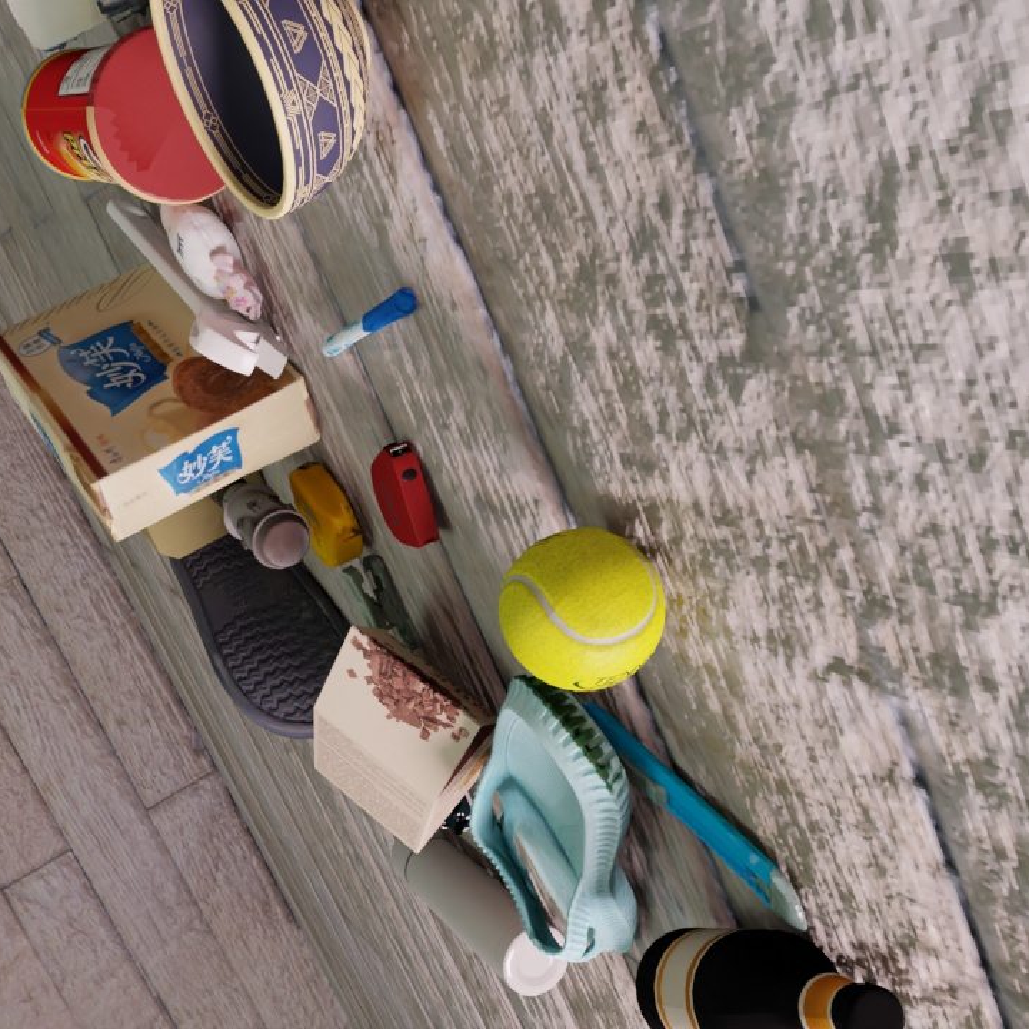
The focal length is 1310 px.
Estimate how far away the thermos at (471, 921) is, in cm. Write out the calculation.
Edges: (399, 843), (548, 992)
Physical span across the view ~ 16.6 cm
Span in the image = sqrt((548 - 399)**2 + (992 - 843)**2) = 211 px
Distance from the camera = focal length * physical span / span in the image = 1310 * 16.6 / 211 = 103.1 cm
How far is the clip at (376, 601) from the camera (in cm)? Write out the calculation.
Edges: (358, 558), (414, 651)
Physical span across the view ~ 7.4 cm
Span in the image = sqrt((414 - 358)**2 + (651 - 558)**2) = 109 px
Distance from the camera = focal length * physical span / span in the image = 1310 * 7.4 / 109 = 88.9 cm
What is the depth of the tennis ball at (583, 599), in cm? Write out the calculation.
Edges: (498, 609), (667, 609)
Physical span across the view ~ 6.8 cm
Span in the image = 667 - 498 = 169 px
Distance from the camera = focal length * physical span / span in the image = 1310 * 6.8 / 169 = 52.7 cm
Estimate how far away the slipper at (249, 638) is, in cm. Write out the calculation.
Edges: (221, 537), (310, 738)
Physical span across the view ~ 18.6 cm
Span in the image = sqrt((310 - 221)**2 + (738 - 537)**2) = 220 px
Distance from the camera = focal length * physical span / span in the image = 1310 * 18.6 / 220 = 110.8 cm
